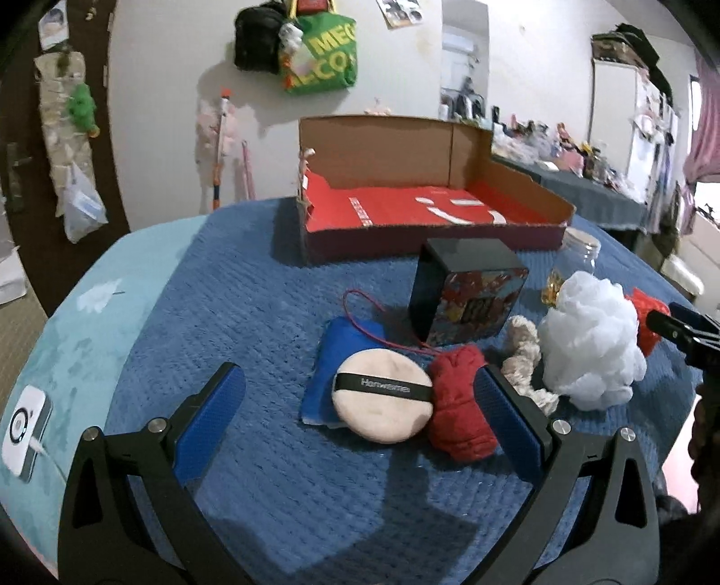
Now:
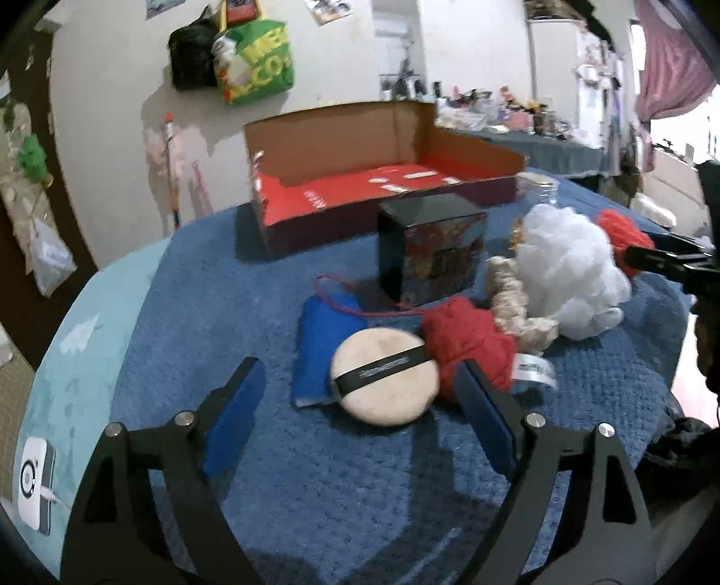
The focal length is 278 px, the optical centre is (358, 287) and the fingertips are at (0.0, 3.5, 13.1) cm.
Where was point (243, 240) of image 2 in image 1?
[280, 237]
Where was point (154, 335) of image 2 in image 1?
[174, 316]
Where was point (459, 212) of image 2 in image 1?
[502, 263]
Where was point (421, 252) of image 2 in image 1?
[457, 297]
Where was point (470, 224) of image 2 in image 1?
[510, 277]
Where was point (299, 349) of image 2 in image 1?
[317, 368]
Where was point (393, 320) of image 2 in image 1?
[414, 355]
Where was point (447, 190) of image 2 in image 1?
[493, 232]
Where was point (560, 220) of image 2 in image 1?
[596, 292]
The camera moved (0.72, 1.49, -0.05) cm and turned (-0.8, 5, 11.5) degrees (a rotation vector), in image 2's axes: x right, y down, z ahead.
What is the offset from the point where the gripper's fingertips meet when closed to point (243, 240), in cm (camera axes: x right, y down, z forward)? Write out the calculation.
In image 1: (280, 237)
Lens distortion: too large to triangulate
Estimated depth ≈ 31.3 cm
Right of the camera ≈ -13.9 cm
Down from the camera ≈ -5.7 cm
From the fingertips = (right, down, depth) - fingertips = (-13.9, -5.7, 31.3) - (0.0, 3.5, 13.1) = (-13.9, -9.2, 18.2) cm
Would closing now pinch that exact spot? no
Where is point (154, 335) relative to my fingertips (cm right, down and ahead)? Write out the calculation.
In image 1: (174, 316)
Lens distortion: too large to triangulate
Estimated depth ≈ 19.3 cm
Right of the camera ≈ -17.8 cm
Down from the camera ≈ 4.2 cm
From the fingertips = (right, down, depth) - fingertips = (-17.8, 4.2, 19.3) - (0.0, 3.5, 13.1) = (-17.8, 0.7, 6.2) cm
Would closing now pinch that exact spot? no
